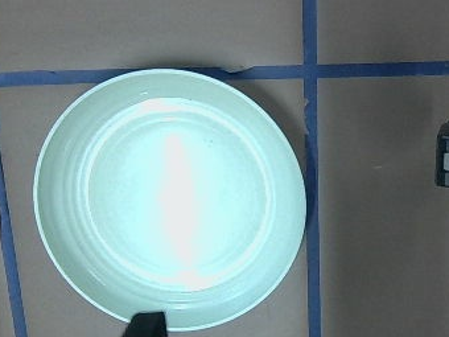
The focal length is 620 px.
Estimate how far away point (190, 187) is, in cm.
46.2
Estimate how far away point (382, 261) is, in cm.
48.3
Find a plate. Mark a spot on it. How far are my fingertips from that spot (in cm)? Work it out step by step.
Where the fingertips would meet: pixel (352, 327), depth: about 15.9 cm
Plate: pixel (169, 192), depth: about 46.3 cm
Ahead = object depth - fingertip depth = 46.3 - 15.9 = 30.4 cm
Right of the fingertips: about -11.5 cm
Down from the fingertips: about -2.8 cm
Total distance = sqrt(ahead^2 + right^2 + down^2) = sqrt(30.4^2 + (-11.5)^2 + (-2.8)^2) = 32.6 cm
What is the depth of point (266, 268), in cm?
46.7
